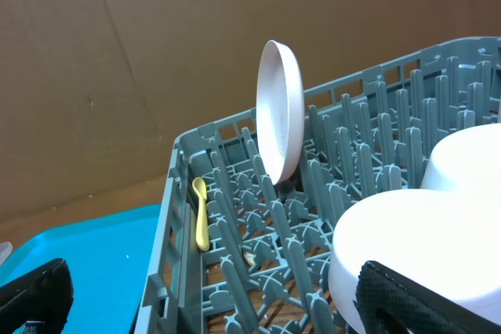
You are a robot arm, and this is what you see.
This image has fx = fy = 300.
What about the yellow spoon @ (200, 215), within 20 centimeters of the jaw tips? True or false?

False.

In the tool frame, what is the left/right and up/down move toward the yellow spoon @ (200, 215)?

Left by 1.9 centimeters, then down by 15.7 centimeters.

